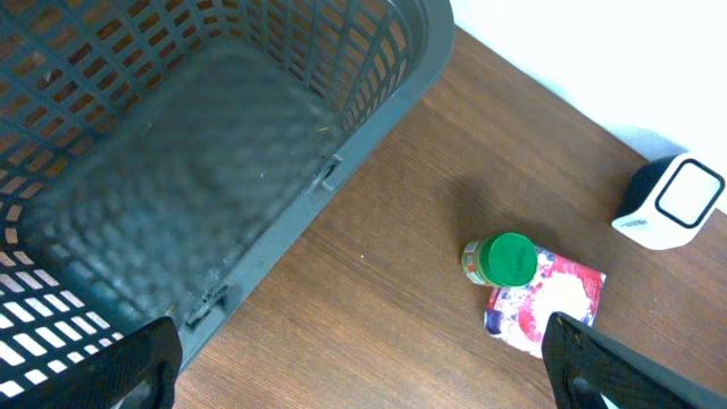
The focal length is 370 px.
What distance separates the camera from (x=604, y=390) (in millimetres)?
71

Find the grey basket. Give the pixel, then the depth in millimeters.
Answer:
[205, 148], 470 millimeters

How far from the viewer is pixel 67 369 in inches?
2.67

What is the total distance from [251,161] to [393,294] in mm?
258

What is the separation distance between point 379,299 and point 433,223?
13.1 centimetres

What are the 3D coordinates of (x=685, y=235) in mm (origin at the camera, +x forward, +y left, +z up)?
(518, -455, -43)

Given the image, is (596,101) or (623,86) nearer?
(623,86)

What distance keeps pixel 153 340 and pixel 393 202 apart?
45.1 cm

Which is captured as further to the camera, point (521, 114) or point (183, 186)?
point (521, 114)

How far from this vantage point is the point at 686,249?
588mm

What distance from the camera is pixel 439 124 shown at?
0.56 metres

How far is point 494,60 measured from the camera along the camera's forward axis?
59.5 centimetres

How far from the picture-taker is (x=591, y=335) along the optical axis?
3.11 inches

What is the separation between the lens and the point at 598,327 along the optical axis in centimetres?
53.9

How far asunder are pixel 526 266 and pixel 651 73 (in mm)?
311

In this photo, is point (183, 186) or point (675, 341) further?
point (675, 341)

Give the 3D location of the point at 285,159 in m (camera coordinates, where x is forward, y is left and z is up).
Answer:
(0.483, 0.104, 0.060)

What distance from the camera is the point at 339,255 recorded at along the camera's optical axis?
499 mm
